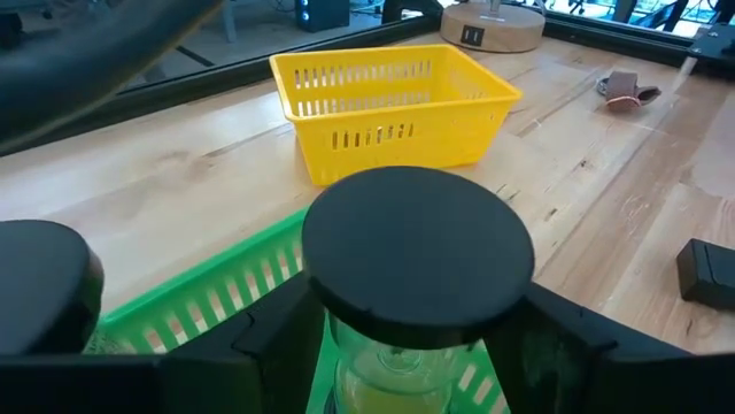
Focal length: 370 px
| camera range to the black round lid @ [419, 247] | 74 millimeters. |
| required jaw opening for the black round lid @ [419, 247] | 45 millimeters. |
